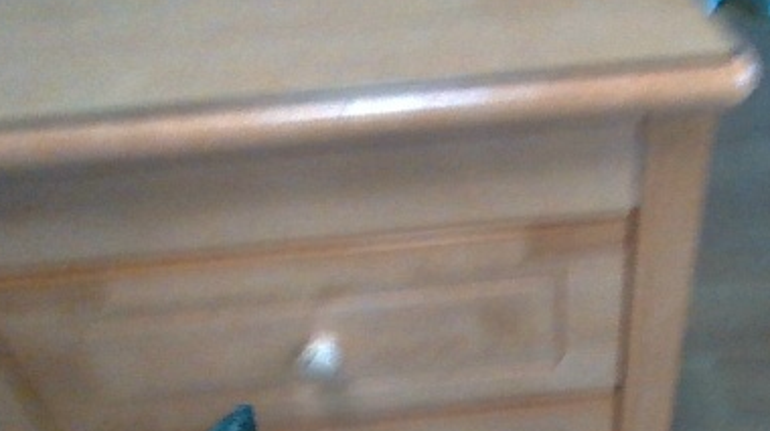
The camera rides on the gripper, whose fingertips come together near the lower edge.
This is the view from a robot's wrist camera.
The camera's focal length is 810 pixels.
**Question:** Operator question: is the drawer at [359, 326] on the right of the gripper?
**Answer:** No.

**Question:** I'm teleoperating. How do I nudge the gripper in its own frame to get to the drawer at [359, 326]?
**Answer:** 70 mm left / 214 mm down / 316 mm forward.

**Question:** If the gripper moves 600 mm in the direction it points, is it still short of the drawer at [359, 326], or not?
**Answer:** No.

